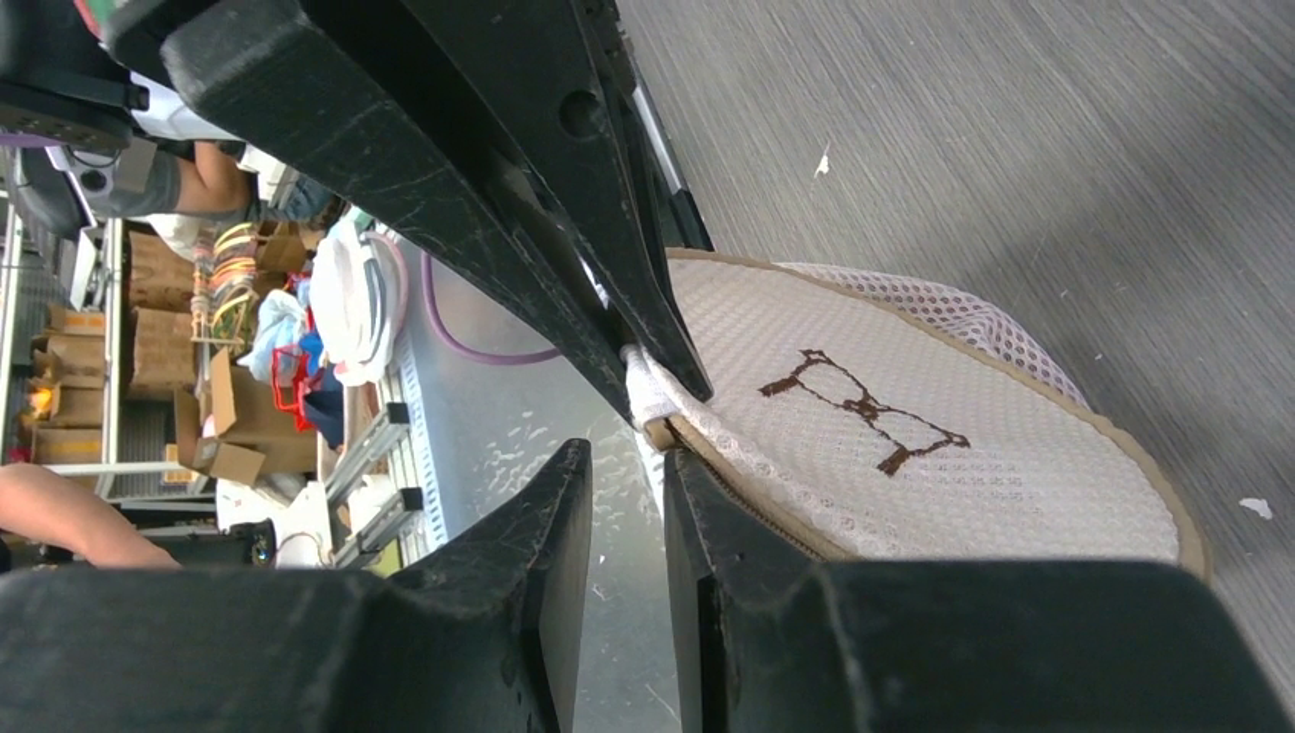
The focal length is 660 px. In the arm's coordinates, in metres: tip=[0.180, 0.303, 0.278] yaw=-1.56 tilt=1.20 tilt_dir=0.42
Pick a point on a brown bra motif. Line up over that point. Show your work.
Brown bra motif: at (869, 411)
Where the gripper would land: (1004, 464)
Error right in the picture: about 0.022 m (measured parallel to the ground, though from here the point appears left of the landing spot)
Error up in the picture: about 0.014 m
Picture right, in the arm's axes = (cos(yaw), sin(yaw)) = (cos(-1.56), sin(-1.56)) = (0.011, -1.000)
Picture up, in the arm's axes = (-sin(yaw), cos(yaw)) = (1.000, 0.011)
Move = error right * picture right + error up * picture up = 0.022 * (0.011, -1.000) + 0.014 * (1.000, 0.011) = (0.014, -0.022) m
New position = tip + move = (0.180, 0.303) + (0.014, -0.022) = (0.194, 0.281) m
Length of the move = sqrt(0.014^2 + (-0.022)^2) = 0.026 m
Lined up before the move (within 0.02 m)? 0.026 >= 0.02, so no
